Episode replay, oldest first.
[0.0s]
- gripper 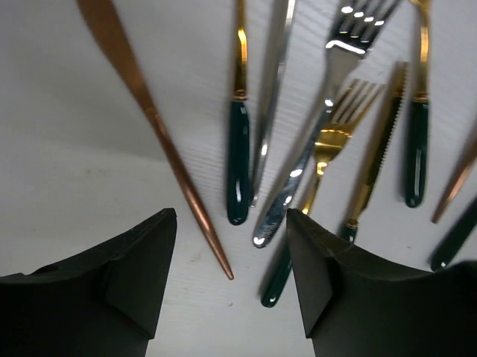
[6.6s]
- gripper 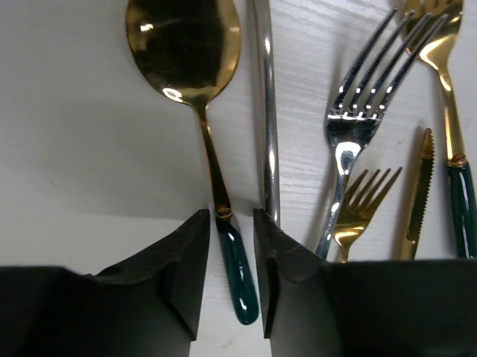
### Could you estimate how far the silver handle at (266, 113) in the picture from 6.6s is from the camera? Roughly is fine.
5 inches

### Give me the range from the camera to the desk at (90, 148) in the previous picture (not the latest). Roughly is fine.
6 inches

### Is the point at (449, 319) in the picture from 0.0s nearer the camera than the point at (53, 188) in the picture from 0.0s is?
Yes

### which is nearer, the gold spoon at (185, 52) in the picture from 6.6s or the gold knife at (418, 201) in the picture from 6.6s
The gold spoon

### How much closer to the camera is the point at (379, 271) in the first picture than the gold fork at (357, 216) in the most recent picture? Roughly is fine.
4 inches

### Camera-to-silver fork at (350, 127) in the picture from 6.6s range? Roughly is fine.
5 inches

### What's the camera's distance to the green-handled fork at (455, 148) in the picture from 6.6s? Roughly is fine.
6 inches

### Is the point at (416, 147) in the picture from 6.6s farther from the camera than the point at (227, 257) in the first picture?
No

